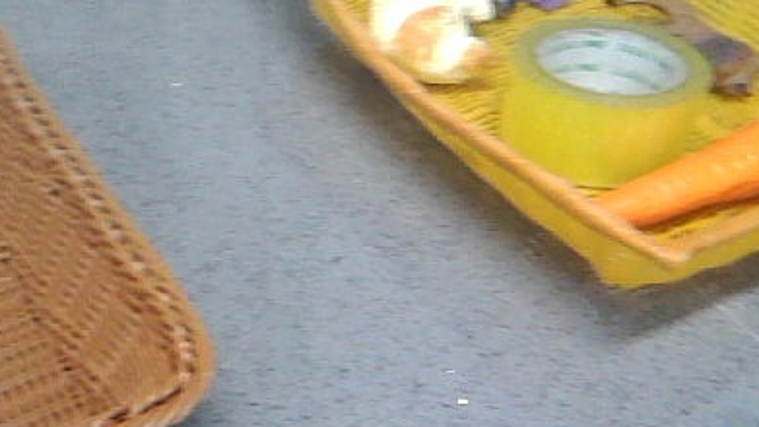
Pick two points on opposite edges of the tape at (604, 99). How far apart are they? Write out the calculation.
Real span: about 10.1 cm
Edge pixels: (513, 70), (689, 129)
Span in pixels = sqrt((689 - 513)^2 + (129 - 70)^2) = 186 px
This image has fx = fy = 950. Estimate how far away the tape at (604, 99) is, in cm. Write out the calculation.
Depth = focal length * real span / span in pixels = 950 * 10.1 / 186 = 51.6 cm
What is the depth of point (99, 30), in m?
0.637
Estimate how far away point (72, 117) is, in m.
0.563
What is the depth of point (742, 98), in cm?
60.8
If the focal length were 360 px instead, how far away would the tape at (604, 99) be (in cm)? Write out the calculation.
Depth = focal length * real span / span in pixels = 360 * 10.1 / 186 = 19.5 cm
